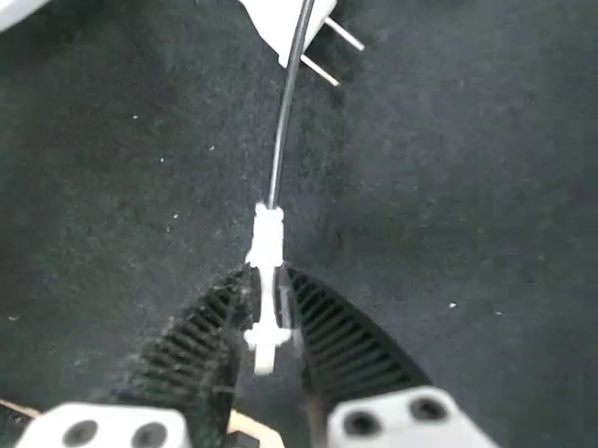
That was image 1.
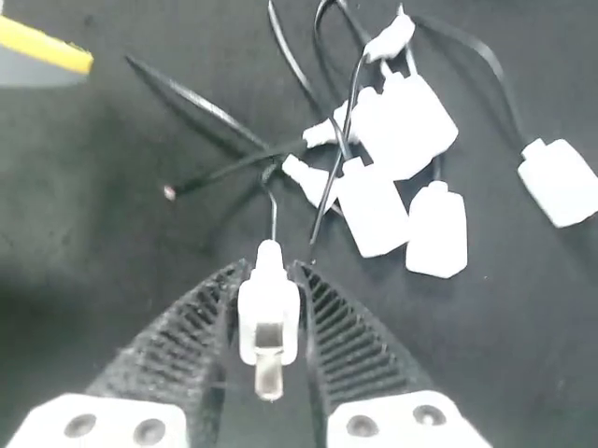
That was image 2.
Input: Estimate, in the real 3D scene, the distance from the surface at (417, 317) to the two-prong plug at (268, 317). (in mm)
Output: 163 mm
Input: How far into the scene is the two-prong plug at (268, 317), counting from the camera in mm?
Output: 116 mm
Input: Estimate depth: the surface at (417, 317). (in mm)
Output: 255 mm
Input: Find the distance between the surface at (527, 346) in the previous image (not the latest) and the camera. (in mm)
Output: 184 mm
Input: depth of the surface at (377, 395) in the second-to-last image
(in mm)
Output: 81 mm
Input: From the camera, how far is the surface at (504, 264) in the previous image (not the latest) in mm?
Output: 168 mm
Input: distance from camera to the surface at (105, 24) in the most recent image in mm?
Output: 291 mm
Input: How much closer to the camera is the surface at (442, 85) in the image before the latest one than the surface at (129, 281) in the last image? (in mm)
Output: 103 mm
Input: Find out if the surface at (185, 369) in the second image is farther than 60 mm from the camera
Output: Yep
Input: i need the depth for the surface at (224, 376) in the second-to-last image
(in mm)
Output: 94 mm
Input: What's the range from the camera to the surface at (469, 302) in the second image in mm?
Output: 260 mm
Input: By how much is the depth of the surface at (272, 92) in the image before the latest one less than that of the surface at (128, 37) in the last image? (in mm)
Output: 147 mm
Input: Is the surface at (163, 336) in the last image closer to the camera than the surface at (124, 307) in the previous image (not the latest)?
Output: Yep
